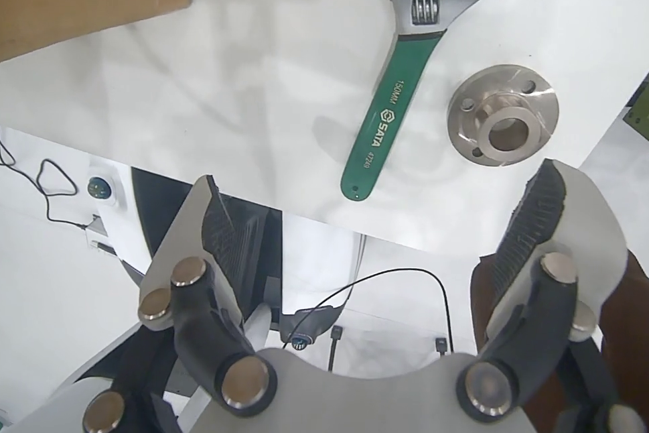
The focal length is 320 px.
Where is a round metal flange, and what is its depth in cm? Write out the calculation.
Location: (503, 112)
Edge pixels: (447, 115), (558, 115)
Size in pixels = 558 - 447 = 111 px
Real size ~ 5.7 cm
Depth = focal length * real size / size in pixels = 320 * 5.7 / 111 = 16.4 cm
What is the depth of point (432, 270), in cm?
113.3
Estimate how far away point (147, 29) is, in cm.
17.8
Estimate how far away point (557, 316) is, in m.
0.065
